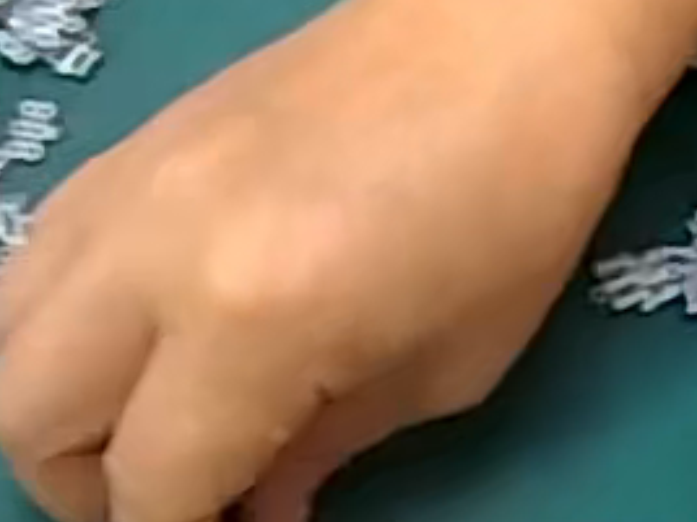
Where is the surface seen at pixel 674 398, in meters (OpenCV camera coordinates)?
(0.063, 0.027, 0.315)

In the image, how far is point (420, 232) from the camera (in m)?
0.249

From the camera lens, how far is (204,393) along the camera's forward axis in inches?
9.74

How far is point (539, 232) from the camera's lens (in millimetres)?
259

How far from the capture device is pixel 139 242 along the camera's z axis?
0.255 metres

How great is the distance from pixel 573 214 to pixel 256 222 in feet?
0.174

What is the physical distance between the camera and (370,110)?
25.8 cm

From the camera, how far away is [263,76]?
0.891 ft

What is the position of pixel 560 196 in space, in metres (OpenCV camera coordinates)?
(0.034, -0.010, 0.260)

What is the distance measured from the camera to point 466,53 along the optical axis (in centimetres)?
26.2

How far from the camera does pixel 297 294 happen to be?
0.241m

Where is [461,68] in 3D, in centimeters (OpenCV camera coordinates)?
(1.8, -3.1, 26.0)

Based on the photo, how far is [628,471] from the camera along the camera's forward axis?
309mm
